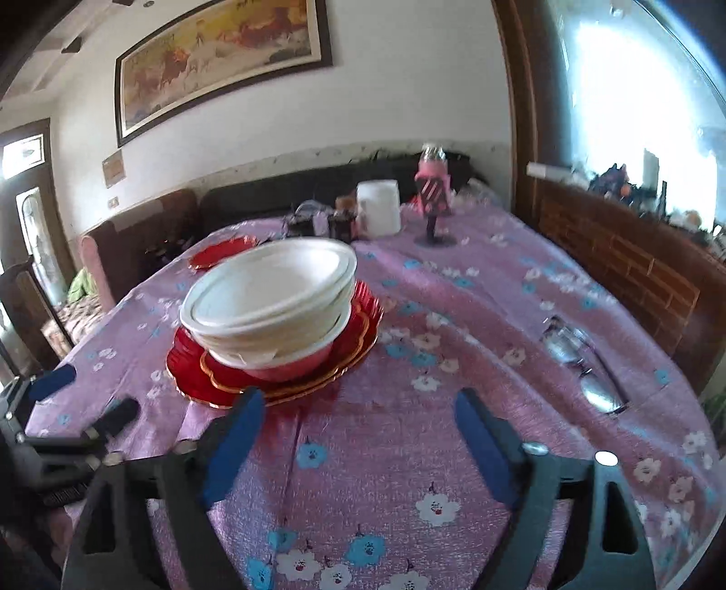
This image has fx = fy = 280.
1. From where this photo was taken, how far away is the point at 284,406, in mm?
About 216 mm.
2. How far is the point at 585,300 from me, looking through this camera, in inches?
About 11.1 in.
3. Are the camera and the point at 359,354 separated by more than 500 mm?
no
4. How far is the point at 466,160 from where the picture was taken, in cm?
Somewhere near 145.2 cm.
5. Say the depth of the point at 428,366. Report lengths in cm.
The camera is 24.3 cm from the point at 428,366.
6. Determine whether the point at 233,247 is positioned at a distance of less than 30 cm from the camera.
no
